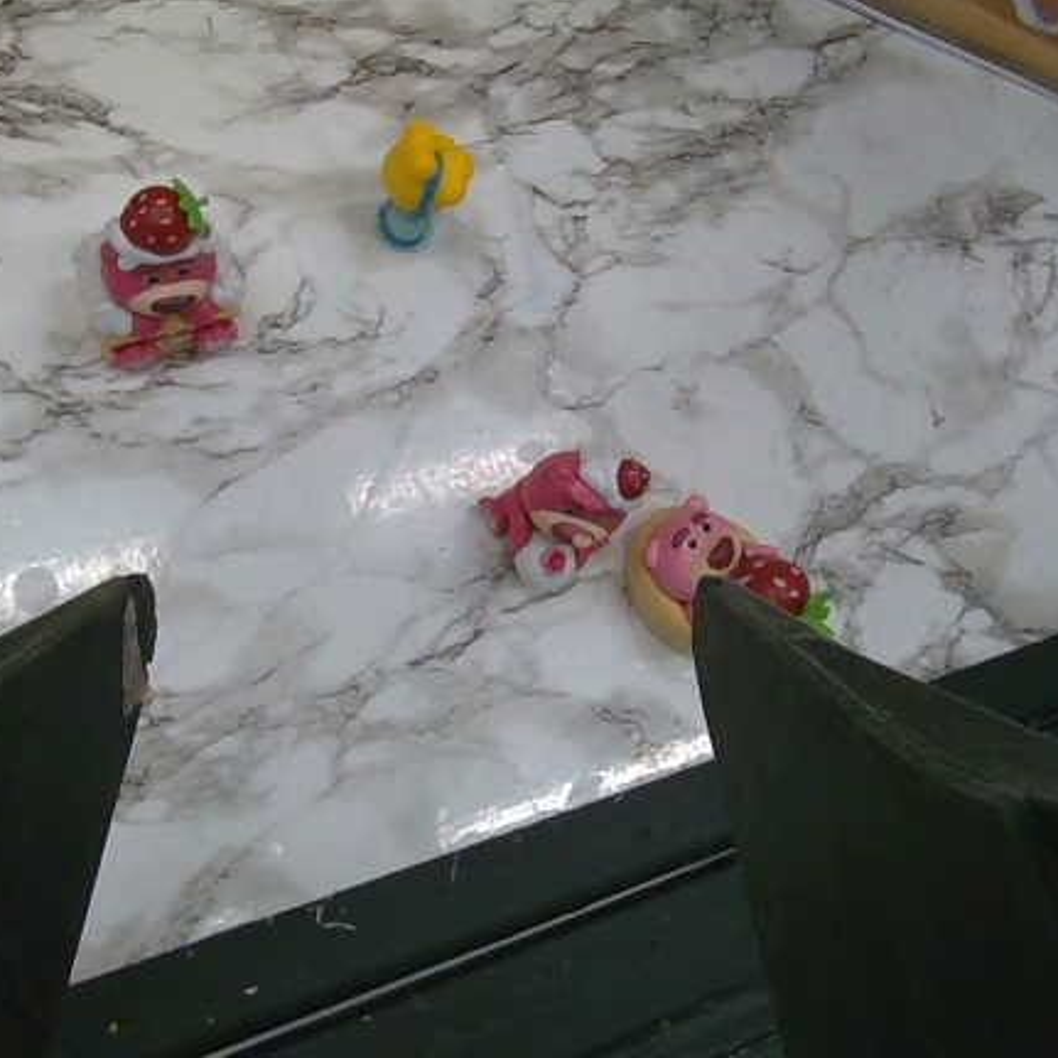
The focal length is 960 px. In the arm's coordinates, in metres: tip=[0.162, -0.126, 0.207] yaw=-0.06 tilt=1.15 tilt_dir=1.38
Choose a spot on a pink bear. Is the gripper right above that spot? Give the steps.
Pink bear: at (163, 276)
Spot straight below the gripper: (282, 677)
Error right in the picture ≈ -0.048 m
Error up in the picture ≈ 0.121 m
Picture right, in the arm's axes = (cos(yaw), sin(yaw)) = (cos(-0.06), sin(-0.06)) = (0.998, -0.060)
Picture up, in the arm's axes = (-sin(yaw), cos(yaw)) = (0.060, 0.998)
Move = error right × picture right + error up × picture up = -0.048 × (0.998, -0.060) + 0.121 × (0.060, 0.998) = (-0.041, 0.124) m
New position = tip + move = (0.162, -0.126) + (-0.041, 0.124) = (0.121, -0.002) m
Distance to move = √((-0.041)² + 0.124²) = 0.131 m
Lined up (within 0.02 m)? 0.131 ≥ 0.02, so no
